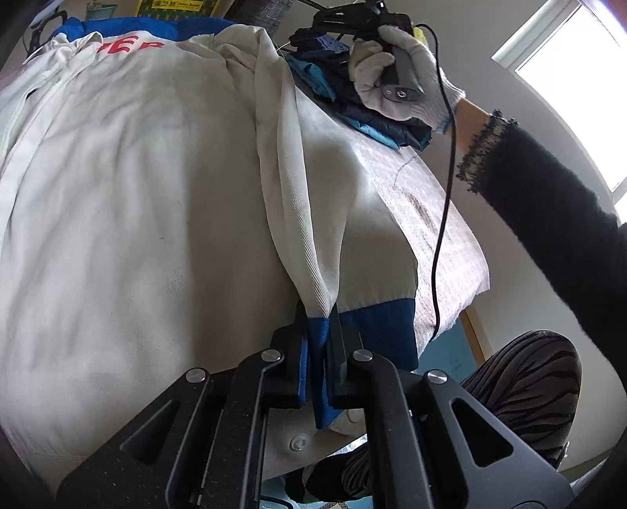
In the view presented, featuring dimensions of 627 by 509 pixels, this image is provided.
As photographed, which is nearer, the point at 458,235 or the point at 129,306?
the point at 129,306

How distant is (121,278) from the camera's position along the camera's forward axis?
0.303 feet

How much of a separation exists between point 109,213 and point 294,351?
129 mm

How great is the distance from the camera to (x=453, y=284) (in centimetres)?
28.4

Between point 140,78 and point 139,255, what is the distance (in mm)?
238

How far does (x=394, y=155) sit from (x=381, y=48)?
0.259 metres

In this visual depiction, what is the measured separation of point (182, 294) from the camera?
0.108m

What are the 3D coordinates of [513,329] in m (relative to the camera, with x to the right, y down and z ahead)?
(0.907, 0.373, 0.770)

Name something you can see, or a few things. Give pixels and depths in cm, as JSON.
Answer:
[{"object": "blue cuff", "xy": [319, 336], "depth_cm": 10.1}, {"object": "large white jacket", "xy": [136, 196], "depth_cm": 11.7}]

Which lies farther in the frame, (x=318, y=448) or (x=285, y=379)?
(x=318, y=448)

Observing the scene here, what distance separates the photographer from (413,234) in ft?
0.923

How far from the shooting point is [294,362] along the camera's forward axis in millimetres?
78

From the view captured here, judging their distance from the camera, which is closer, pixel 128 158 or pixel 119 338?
pixel 119 338

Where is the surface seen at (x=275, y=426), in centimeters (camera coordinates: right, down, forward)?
(-1.9, 8.8, 9.4)

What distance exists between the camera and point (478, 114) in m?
0.173

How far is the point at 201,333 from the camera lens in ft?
0.338

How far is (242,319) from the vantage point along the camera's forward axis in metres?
0.118

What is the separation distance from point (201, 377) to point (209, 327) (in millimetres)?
44
